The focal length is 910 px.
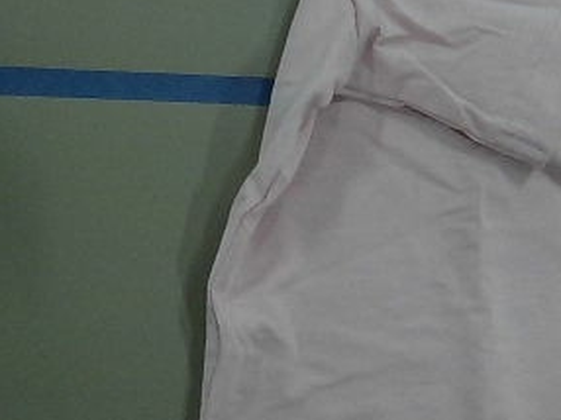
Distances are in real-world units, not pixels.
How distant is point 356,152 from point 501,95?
5.8 centimetres

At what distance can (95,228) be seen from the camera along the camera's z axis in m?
0.296

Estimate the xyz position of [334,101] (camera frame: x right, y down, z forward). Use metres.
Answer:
(0.019, -0.038, 0.317)

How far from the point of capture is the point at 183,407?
0.295 meters

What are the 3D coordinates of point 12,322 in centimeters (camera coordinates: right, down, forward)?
(-8.4, 3.6, 28.7)

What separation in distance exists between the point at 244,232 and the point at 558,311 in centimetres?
11.3

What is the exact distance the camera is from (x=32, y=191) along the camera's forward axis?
293mm

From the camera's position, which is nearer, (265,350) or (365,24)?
(265,350)

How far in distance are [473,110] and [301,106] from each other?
65 mm

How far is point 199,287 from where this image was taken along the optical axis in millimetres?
301

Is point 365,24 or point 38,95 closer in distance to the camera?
point 38,95

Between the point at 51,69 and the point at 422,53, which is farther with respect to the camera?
the point at 422,53

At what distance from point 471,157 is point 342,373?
8.8 cm

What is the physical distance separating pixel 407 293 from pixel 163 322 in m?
0.082

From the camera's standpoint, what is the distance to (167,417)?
0.294 metres

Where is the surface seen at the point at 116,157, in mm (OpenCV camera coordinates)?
(-54, -17, 300)

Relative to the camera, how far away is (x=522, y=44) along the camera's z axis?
33.5cm

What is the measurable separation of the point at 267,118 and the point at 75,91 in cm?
6.5

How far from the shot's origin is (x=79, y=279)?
29.3 cm

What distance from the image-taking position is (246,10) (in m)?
0.316

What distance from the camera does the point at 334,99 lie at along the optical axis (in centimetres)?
31.7
